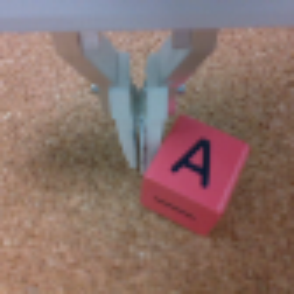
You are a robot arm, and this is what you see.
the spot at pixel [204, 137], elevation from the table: 37 millimetres
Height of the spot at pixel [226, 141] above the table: 36 millimetres
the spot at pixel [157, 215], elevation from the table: 0 millimetres
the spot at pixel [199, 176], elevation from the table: 36 millimetres
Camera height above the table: 170 millimetres
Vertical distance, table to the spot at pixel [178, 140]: 37 millimetres
